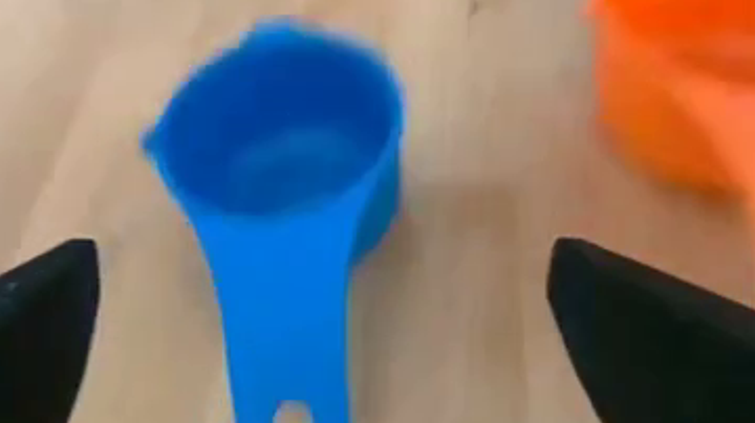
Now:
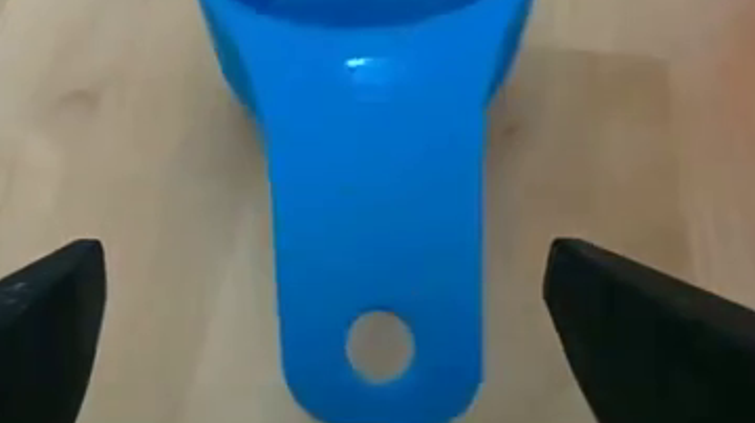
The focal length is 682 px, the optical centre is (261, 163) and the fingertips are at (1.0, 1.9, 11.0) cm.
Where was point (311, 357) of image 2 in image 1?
out of view
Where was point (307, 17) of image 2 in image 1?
[246, 202]
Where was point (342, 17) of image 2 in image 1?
[272, 194]
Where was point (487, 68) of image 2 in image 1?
[350, 234]
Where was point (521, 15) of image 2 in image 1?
[392, 179]
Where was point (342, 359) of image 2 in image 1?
out of view
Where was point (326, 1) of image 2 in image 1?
[265, 177]
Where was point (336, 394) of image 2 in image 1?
out of view
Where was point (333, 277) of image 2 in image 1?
[265, 380]
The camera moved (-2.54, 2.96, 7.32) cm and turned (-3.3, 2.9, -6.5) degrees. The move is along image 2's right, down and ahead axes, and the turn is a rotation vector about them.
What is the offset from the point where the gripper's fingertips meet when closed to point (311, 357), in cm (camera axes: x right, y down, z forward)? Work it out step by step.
In image 1: out of view, so can't triangulate
Depth ≈ 10.6 cm
Right of the camera = (x − centre x) × depth / focal length = (311 − 261) × 10.6 / 682 = 0.8 cm
Down from the camera = (y − centre y) × depth / focal length = (357 − 163) × 10.6 / 682 = 3.0 cm
From the fingertips = (right, down, depth) − fingertips = (0.8, 3.0, 10.6) − (1.0, 1.9, 11.0) = (-0.2, 1.1, -0.4) cm
Between the fingers? yes
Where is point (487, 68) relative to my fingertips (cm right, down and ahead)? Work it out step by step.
In image 1: (350, 234)
Lens distortion: small
With the camera's turn undone = (350, 234) rotated by (3.3, -2.9, 6.5) degrees = (309, 202)
Parallax in x = 309 − 487 = -178 px
Pixels from centre = 309 − 261 = 48 px
Depth = (focal length × move right − pixels from centre × move ahead) / parallax = (682 × (-2.54) − 48 × 7.32) / (-178) = (-1732.28 − 351.36) / (-178) = -2083.64 / (-178) = 11.7 cm
Right of the camera = (x − centre x) × depth / focal length = (487 − 261) × 11.7 / 682 = 3.9 cm
Down from the camera = (y − centre y) × depth / focal length = (68 − 163) × 11.7 / 682 = -1.6 cm
From the fingertips = (right, down, depth) − fingertips = (3.9, -1.6, 11.7) − (1.0, 1.9, 11.0) = (2.9, -3.5, 0.7) cm
Between the fingers? no
